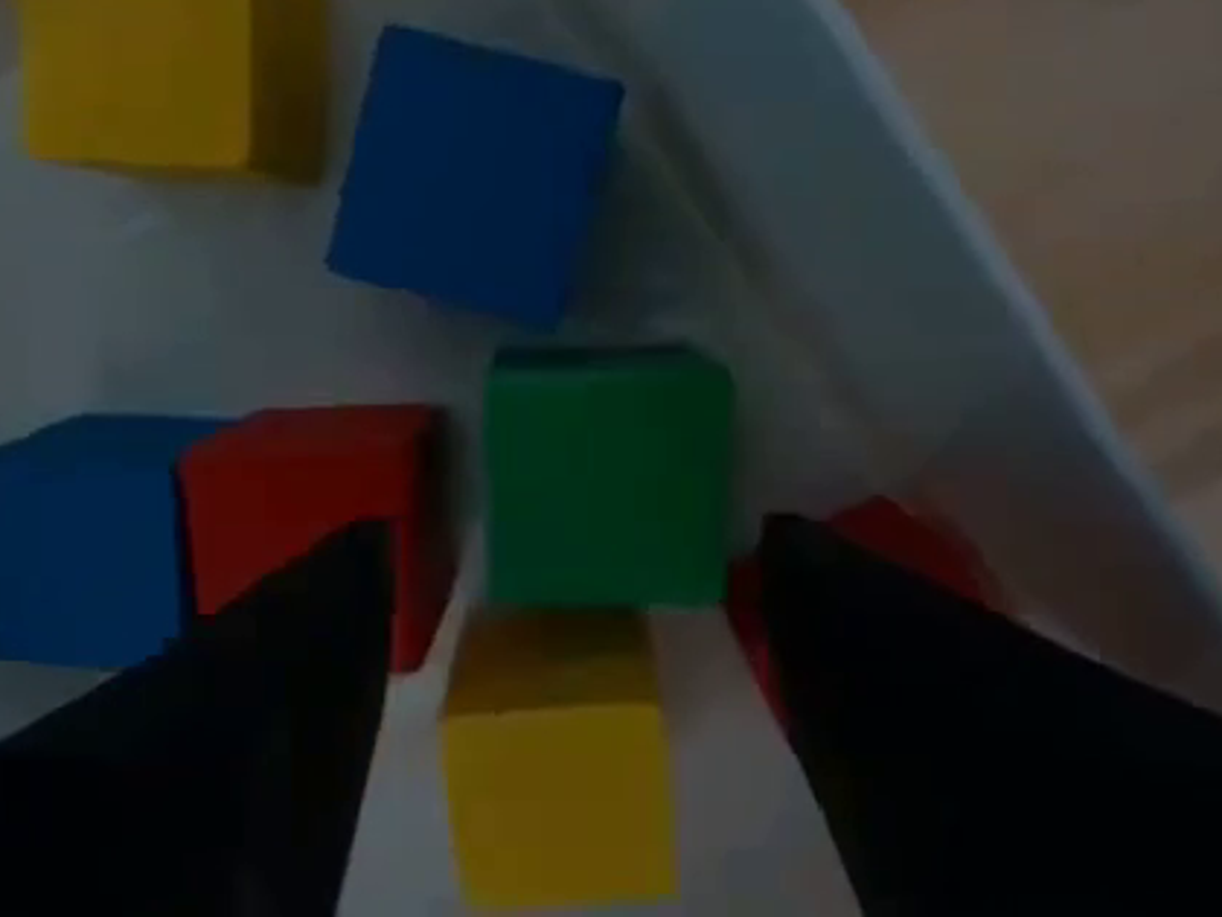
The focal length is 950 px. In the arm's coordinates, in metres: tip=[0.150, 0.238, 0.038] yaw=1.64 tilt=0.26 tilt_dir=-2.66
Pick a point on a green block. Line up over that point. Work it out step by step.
Green block: at (606, 426)
Where the gripper would land: (589, 540)
Offset right in the picture ~ 0.002 m
Offset up in the picture ~ 0.015 m
Picture right, in the arm's axes = (cos(yaw), sin(yaw)) = (cos(1.64), sin(1.64)) = (-0.069, 0.998)
Picture up, in the arm's axes = (-sin(yaw), cos(yaw)) = (-0.998, -0.069)
Move = offset right * picture right + offset up * picture up = 0.002 * (-0.069, 0.998) + 0.015 * (-0.998, -0.069) = (-0.015, 0.001) m
Goal = tip + move = (0.150, 0.238) + (-0.015, 0.001) = (0.135, 0.239) m
Length of the move = sqrt((-0.015)**2 + 0.001**2) = 0.015 m
Lined up to begin with (within 0.02 m)? 0.015 < 0.02, so yes
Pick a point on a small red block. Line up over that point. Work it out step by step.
Small red block: at (304, 470)
Where the gripper would land: (589, 540)
Offset right in the picture ~ -0.037 m
Offset up in the picture ~ 0.009 m
Picture right, in the arm's axes = (cos(yaw), sin(yaw)) = (cos(1.64), sin(1.64)) = (-0.069, 0.998)
Picture up, in the arm's axes = (-sin(yaw), cos(yaw)) = (-0.998, -0.069)
Move = offset right * picture right + offset up * picture up = -0.037 * (-0.069, 0.998) + 0.009 * (-0.998, -0.069) = (-0.006, -0.038) m
Goal = tip + move = (0.150, 0.238) + (-0.006, -0.038) = (0.144, 0.200) m
Length of the move = sqrt((-0.006)**2 + (-0.038)**2) = 0.038 m
Lined up to begin with (within 0.02 m)? 0.038 >= 0.02, so no
